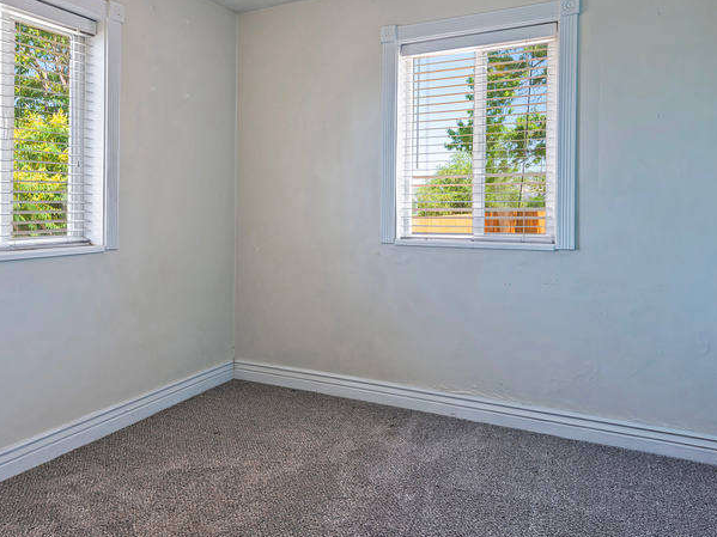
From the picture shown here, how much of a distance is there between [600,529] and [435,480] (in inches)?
25.2

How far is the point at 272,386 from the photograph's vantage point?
3.87 metres

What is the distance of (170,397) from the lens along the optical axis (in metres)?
3.42

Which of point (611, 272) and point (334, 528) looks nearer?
point (334, 528)

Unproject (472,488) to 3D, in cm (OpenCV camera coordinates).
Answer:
(45, 88, 259)

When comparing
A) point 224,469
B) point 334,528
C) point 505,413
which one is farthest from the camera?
point 505,413

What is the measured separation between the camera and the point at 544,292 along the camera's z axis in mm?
3146

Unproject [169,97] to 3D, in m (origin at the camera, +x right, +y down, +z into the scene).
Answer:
(-1.07, -0.97, 3.25)

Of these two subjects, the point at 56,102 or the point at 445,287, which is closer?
the point at 56,102

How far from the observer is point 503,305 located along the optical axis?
3.24m

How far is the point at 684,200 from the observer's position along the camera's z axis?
2.85 metres

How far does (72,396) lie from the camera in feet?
9.26

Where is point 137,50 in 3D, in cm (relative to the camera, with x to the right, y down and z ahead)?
(-117, -115, 301)

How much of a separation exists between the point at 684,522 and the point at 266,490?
1.55 m

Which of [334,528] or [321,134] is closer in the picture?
[334,528]

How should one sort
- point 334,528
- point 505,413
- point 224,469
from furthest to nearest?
point 505,413
point 224,469
point 334,528

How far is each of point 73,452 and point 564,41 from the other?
3064mm

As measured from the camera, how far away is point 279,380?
3.88 m

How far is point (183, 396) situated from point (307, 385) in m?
0.75

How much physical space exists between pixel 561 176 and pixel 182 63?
7.11ft

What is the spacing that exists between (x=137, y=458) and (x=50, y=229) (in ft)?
3.70

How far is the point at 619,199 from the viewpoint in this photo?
2960 mm

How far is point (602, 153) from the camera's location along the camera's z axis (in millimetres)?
2963
